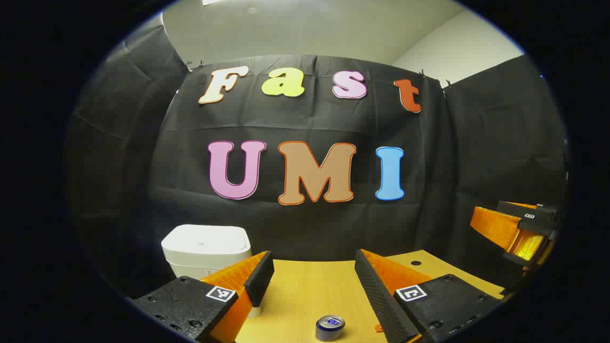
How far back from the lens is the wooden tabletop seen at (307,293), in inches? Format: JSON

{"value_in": 16.9}

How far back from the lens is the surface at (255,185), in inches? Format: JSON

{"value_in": 27.5}

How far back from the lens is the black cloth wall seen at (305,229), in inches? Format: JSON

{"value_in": 27.2}

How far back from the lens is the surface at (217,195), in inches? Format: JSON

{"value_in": 27.7}

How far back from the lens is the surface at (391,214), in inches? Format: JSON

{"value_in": 26.1}

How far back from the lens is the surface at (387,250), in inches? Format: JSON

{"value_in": 25.6}

